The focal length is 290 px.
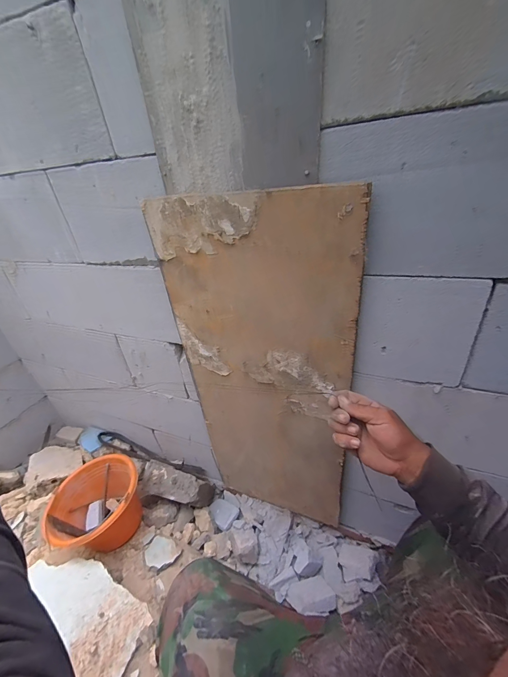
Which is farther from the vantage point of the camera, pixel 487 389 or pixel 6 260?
pixel 6 260

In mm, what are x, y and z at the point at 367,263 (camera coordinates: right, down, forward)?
(178, -118, 454)

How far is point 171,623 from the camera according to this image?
1.720 feet

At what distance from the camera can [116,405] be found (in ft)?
3.497

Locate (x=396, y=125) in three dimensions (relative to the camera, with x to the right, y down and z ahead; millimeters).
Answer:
(173, -258, 350)

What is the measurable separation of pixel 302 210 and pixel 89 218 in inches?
18.71

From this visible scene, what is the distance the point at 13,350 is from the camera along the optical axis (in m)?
1.125

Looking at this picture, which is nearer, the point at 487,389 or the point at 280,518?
the point at 487,389

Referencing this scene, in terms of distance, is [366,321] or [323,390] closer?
[366,321]

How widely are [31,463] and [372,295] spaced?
127.6 centimetres

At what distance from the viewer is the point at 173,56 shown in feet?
1.302

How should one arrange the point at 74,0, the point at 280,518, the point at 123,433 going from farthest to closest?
the point at 123,433 > the point at 280,518 > the point at 74,0

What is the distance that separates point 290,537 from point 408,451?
27.36 inches

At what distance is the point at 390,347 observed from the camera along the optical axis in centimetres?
51.5

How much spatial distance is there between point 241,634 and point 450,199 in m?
0.738

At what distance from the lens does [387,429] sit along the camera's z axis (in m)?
0.410

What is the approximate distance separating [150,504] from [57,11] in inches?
46.73

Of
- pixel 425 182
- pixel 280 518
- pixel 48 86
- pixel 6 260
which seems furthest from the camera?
pixel 280 518

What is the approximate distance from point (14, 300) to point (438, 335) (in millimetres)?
1176

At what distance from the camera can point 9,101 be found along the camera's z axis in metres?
0.539

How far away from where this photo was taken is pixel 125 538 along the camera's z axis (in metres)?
0.888

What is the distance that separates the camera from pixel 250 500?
99.8 centimetres

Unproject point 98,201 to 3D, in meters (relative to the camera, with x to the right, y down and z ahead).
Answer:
(-0.316, -0.279, 0.588)
